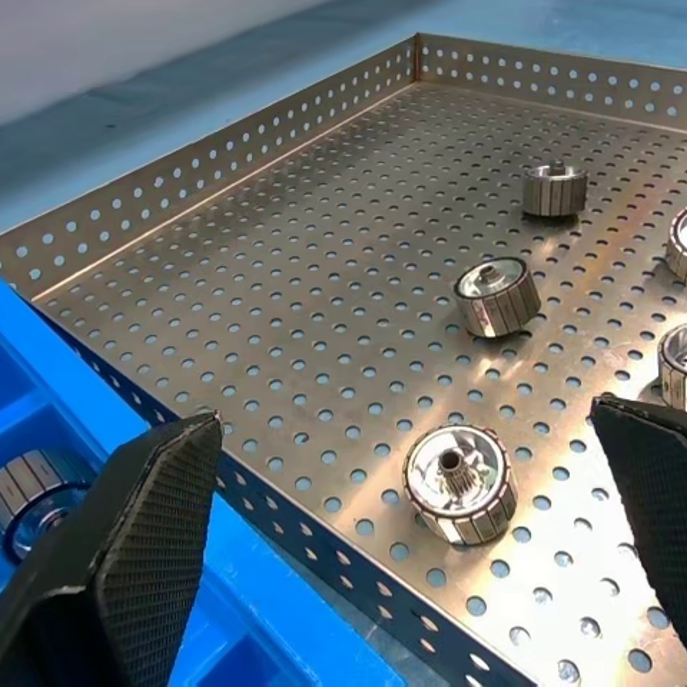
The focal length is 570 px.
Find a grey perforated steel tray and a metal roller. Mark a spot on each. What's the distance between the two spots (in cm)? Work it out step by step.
Grey perforated steel tray: pixel (261, 275), depth: about 33.5 cm
Metal roller: pixel (497, 294), depth: about 26.4 cm
Gap across the image: about 12.3 cm
Depth gap = 33.5 - 26.4 = 7.1 cm
Distance = sqrt(gap across the image^2 + depth gap^2) = sqrt(12.3^2 + 7.1^2) = 14.2 cm
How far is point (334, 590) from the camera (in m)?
0.199
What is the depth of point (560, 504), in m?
0.212
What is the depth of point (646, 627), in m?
0.180
